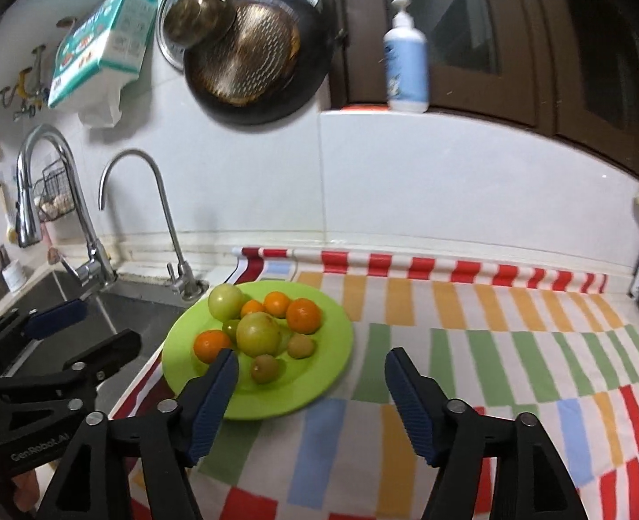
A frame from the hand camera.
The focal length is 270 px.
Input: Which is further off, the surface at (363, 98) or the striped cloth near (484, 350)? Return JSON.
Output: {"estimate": "surface at (363, 98)"}
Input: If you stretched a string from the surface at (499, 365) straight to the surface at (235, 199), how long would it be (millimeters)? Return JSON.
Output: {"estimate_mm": 453}
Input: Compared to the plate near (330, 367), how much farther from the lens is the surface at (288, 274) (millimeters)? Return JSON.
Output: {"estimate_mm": 191}
